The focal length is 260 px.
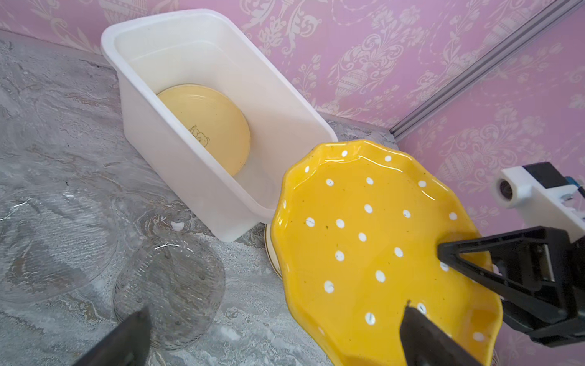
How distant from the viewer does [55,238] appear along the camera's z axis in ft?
1.099

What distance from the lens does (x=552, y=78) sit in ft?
2.160

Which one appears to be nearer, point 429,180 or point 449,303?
point 449,303

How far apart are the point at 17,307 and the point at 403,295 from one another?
42.9 cm

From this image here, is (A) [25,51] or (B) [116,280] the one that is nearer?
(B) [116,280]

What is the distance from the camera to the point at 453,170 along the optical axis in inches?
32.81

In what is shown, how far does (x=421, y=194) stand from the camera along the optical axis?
27.2cm

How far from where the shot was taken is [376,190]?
0.865 feet

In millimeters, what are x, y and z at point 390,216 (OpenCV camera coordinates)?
(93, 29, 256)

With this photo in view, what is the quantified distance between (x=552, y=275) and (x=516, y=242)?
0.097 feet

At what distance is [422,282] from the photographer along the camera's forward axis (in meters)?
0.232

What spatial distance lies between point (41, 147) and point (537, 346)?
42.63 inches

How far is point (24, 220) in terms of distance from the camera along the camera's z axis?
0.325 meters

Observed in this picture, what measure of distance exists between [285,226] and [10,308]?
356 mm

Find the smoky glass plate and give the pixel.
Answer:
(169,287)

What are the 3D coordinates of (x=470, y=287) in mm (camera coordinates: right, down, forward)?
(154, 85, 240)

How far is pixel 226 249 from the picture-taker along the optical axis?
45.5 cm
